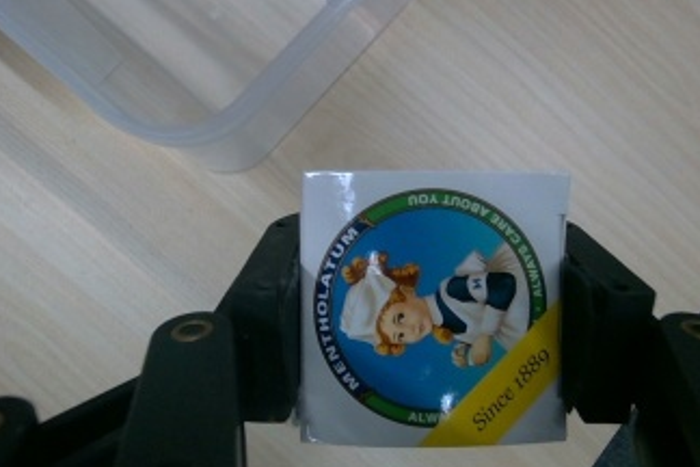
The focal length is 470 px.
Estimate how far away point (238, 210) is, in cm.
25.8
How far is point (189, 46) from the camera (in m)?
0.260
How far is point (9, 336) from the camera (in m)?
0.239
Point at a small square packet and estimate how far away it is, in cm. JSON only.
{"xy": [433, 247], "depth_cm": 8.0}
